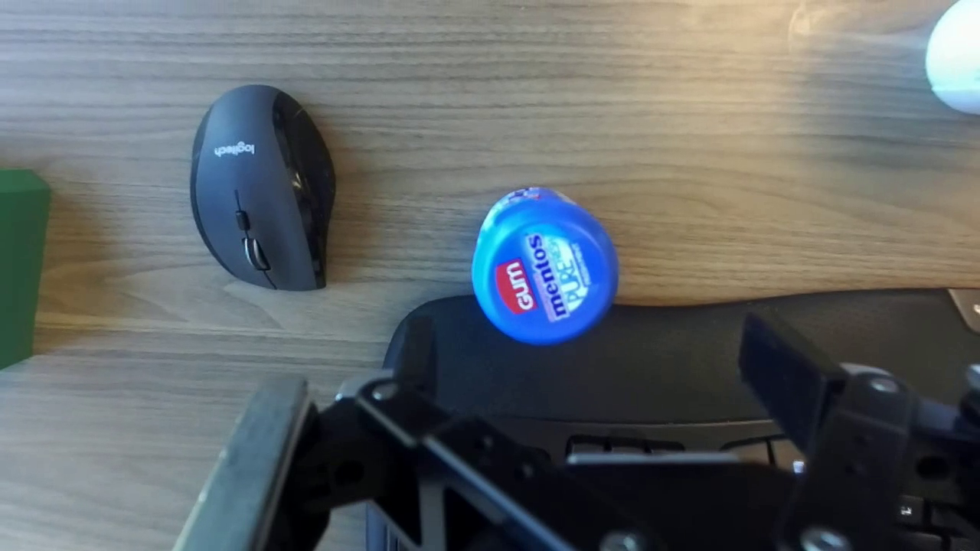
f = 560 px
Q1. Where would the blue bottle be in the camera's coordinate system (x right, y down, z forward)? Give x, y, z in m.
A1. (0.021, -0.004, 0.201)

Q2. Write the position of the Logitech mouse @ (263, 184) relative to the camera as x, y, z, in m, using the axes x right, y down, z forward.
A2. (-0.108, -0.043, 0.269)

